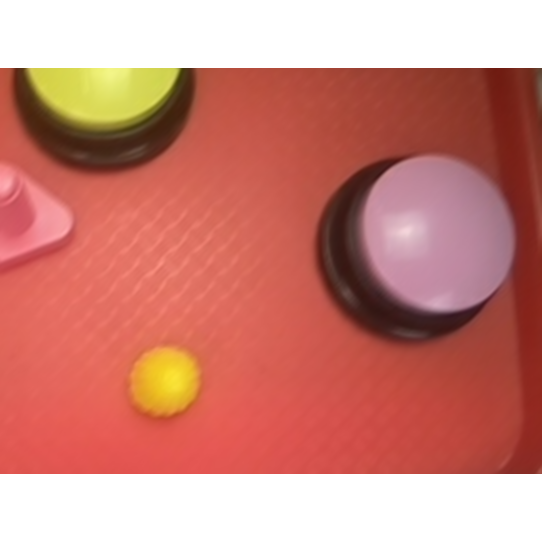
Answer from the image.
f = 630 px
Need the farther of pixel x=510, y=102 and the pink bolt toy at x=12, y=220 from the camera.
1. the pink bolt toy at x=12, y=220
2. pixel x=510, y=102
2.
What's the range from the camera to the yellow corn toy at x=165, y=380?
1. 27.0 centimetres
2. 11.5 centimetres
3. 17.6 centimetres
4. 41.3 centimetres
1.
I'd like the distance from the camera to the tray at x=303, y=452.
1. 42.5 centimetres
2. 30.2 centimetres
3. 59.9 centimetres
2.
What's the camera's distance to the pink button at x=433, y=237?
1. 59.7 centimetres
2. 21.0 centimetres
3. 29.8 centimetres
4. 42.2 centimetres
3.
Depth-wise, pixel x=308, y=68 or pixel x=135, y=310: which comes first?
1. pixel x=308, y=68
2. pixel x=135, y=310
2.
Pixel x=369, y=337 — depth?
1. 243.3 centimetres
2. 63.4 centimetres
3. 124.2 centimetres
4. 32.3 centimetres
4.
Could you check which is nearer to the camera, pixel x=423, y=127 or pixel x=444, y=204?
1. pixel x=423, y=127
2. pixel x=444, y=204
2.
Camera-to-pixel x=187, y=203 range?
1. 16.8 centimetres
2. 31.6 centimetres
2.
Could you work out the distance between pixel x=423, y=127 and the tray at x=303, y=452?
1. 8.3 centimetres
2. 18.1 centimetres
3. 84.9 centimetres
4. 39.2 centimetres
2.
